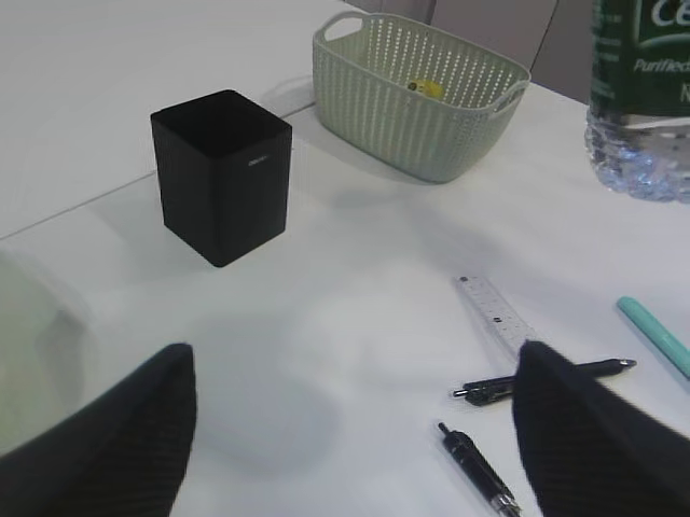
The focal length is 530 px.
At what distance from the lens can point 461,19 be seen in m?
1.784

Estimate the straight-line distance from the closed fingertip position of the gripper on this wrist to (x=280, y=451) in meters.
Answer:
0.219

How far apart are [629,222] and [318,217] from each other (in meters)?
0.311

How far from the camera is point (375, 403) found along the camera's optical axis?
34.6 centimetres

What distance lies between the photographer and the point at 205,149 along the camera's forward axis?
35.5cm

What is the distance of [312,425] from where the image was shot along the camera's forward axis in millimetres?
329

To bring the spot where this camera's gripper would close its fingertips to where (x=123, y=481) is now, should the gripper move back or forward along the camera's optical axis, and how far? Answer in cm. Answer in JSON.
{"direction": "back", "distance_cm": 3.6}

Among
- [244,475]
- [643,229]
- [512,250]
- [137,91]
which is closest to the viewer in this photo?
[244,475]

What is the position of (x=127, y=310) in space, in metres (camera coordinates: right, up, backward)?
(-0.153, -0.048, -0.375)

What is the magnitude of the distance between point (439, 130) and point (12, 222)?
367 millimetres

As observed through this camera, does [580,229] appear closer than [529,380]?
No

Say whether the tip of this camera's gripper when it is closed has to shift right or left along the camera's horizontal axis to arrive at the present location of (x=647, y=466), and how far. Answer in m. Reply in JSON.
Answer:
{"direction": "right", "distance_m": 0.038}

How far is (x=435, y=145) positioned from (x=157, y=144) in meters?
0.250

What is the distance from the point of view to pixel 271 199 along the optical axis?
41.6 centimetres

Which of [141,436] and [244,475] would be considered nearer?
[141,436]

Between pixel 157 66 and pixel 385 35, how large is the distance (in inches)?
10.86

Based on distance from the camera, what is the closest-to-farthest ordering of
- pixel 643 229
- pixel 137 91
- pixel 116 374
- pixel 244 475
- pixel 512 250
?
pixel 244 475
pixel 116 374
pixel 512 250
pixel 643 229
pixel 137 91

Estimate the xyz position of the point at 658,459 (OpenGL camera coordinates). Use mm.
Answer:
(43, -30, -74)

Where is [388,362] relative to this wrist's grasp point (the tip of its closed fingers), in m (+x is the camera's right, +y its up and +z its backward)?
(0.027, -0.053, -0.250)

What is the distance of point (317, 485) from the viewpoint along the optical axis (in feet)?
0.994

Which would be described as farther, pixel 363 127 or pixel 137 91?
pixel 137 91

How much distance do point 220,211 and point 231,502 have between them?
188mm

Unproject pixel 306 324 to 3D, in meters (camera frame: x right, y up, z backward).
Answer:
(-0.029, -0.060, -0.386)

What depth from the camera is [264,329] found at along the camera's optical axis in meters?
0.379

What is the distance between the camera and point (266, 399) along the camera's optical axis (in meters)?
0.339

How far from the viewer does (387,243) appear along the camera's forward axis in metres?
0.463

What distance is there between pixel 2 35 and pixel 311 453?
64.3 centimetres
